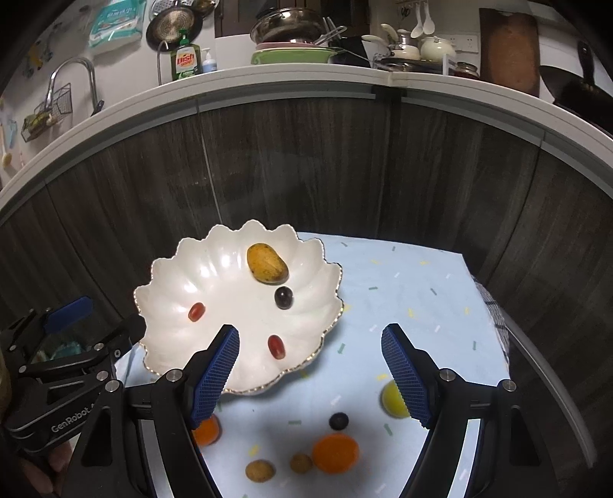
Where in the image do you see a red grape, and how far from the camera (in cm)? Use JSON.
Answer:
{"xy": [196, 311], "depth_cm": 30.5}

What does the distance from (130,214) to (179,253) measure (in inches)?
7.99

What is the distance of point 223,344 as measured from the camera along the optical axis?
95 mm

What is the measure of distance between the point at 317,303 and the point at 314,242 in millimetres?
89

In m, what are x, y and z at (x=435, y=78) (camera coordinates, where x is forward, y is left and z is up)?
(0.297, -0.240, 0.354)

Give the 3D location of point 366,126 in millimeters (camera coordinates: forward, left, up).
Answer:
(487, -135, 330)

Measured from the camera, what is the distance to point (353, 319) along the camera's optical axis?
1.040 ft

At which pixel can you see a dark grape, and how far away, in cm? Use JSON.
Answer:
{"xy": [284, 297], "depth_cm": 31.6}

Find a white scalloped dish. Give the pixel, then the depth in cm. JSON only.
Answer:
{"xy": [215, 276], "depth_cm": 36.8}

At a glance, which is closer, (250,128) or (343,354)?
(343,354)

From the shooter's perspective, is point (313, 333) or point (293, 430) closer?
point (293, 430)

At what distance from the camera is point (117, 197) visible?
357mm

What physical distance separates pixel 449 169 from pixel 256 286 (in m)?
0.430

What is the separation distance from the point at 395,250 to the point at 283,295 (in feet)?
0.759

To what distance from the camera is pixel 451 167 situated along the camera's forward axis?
38.3 cm

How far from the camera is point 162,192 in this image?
1.321 ft

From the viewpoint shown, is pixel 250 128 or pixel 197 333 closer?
pixel 197 333

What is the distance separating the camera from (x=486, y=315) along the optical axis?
11.19 inches

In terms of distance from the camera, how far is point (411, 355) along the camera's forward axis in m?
0.085

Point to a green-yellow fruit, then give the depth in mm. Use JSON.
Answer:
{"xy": [395, 400], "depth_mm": 197}

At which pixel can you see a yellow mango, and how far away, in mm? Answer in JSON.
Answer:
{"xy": [267, 263], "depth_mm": 344}

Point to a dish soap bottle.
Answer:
(187, 61)

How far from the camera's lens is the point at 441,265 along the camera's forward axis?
38.0cm
